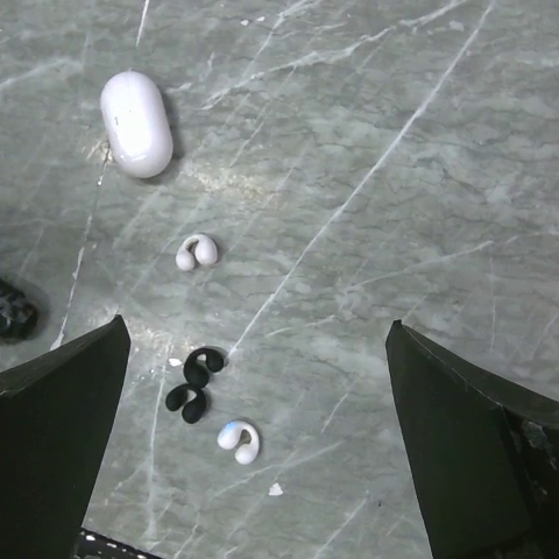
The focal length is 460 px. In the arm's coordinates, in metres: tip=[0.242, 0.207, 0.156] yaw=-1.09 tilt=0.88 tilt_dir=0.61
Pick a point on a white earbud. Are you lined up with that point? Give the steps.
White earbud: at (228, 439)
Going straight down, the gripper lands at: (302, 304)
Offset right in the picture: about -0.046 m
Offset up in the picture: about -0.086 m
Picture right, in the arm's axes = (cos(yaw), sin(yaw)) = (cos(-1.09), sin(-1.09)) = (0.462, -0.887)
Picture up, in the arm's axes = (-sin(yaw), cos(yaw)) = (0.887, 0.462)
Move = offset right * picture right + offset up * picture up = -0.046 * (0.462, -0.887) + (-0.086) * (0.887, 0.462) = (-0.098, 0.001) m
New position = tip + move = (0.242, 0.207) + (-0.098, 0.001) = (0.144, 0.208) m
Length of the move = sqrt((-0.098)^2 + 0.001^2) = 0.098 m
Lined up (within 0.02 m)? 0.098 >= 0.02, so no
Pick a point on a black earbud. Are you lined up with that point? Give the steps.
Black earbud: at (195, 408)
Going straight down, the gripper lands at: (302, 304)
Offset right in the picture: about -0.068 m
Offset up in the picture: about -0.067 m
Picture right, in the arm's axes = (cos(yaw), sin(yaw)) = (cos(-1.09), sin(-1.09)) = (0.462, -0.887)
Picture up, in the arm's axes = (-sin(yaw), cos(yaw)) = (0.887, 0.462)
Move = offset right * picture right + offset up * picture up = -0.068 * (0.462, -0.887) + (-0.067) * (0.887, 0.462) = (-0.091, 0.029) m
New position = tip + move = (0.242, 0.207) + (-0.091, 0.029) = (0.151, 0.236) m
Length of the move = sqrt((-0.091)^2 + 0.029^2) = 0.096 m
Lined up (within 0.02 m)? 0.096 >= 0.02, so no
